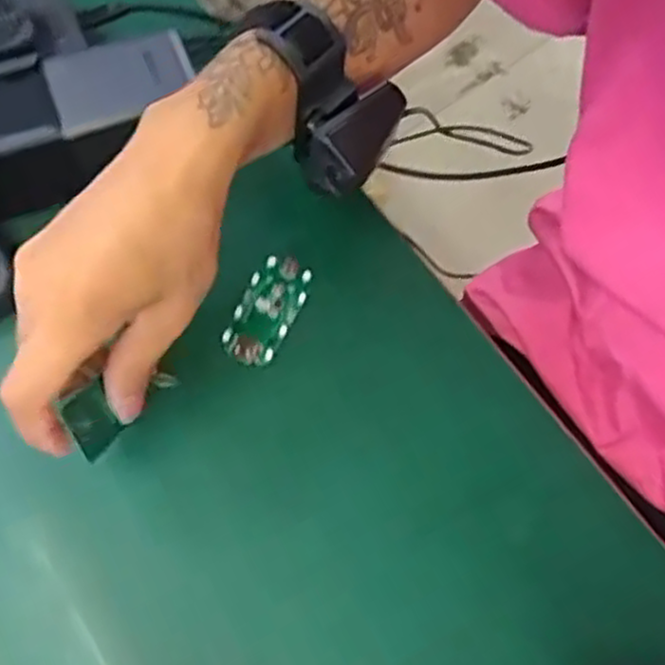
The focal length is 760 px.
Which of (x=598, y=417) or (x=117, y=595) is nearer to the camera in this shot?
(x=117, y=595)

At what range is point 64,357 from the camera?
11.83 inches

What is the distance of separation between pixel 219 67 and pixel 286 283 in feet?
0.390

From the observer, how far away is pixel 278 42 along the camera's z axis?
35.2 cm

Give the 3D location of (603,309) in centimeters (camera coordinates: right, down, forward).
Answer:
(16.5, -1.3, 46.7)

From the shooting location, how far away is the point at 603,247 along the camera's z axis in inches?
18.27

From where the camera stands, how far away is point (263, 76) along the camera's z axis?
0.342m

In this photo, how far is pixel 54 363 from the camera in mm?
300

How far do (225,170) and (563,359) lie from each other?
10.28 inches

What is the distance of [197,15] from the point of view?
1.575 ft

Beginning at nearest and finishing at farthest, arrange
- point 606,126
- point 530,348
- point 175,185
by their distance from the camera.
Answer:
point 175,185, point 606,126, point 530,348

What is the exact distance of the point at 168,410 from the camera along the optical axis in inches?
15.01

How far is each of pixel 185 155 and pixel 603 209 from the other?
0.866 ft

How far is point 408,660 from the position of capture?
1.111ft

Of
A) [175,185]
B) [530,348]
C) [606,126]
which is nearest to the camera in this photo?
[175,185]

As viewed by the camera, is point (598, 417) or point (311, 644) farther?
point (598, 417)

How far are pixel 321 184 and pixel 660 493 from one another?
26.6 cm

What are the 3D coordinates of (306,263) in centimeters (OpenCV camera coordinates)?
(-1.4, -3.8, 42.0)

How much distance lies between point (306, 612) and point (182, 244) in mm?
180

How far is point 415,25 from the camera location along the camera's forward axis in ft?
1.325

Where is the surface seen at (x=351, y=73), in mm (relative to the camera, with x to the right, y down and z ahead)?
(9, -131, 393)

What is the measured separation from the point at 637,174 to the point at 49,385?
341mm
